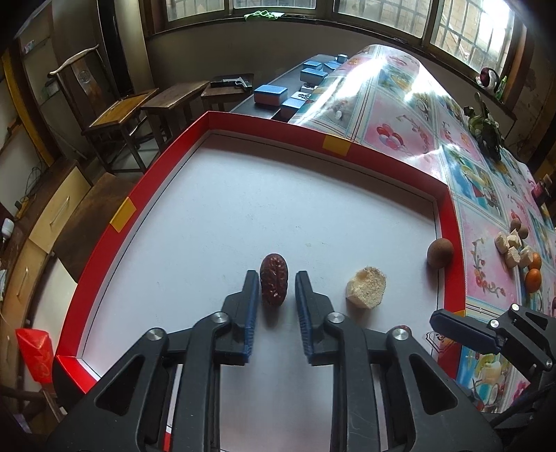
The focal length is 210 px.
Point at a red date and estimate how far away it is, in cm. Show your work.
Pixel: (273, 272)
Edge pixels: (273, 253), (273, 306)
Size in the image = 306 - 253 = 53 px
True size ≈ 3.1 cm
Distance from the camera = focal length × true size / size in the image = 210 × 3.1 / 53 = 12.3 cm
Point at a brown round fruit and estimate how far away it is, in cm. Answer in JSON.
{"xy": [441, 250], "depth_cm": 13.3}
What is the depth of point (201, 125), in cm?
18.9
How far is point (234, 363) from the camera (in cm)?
6.7
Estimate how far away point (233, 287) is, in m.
0.132
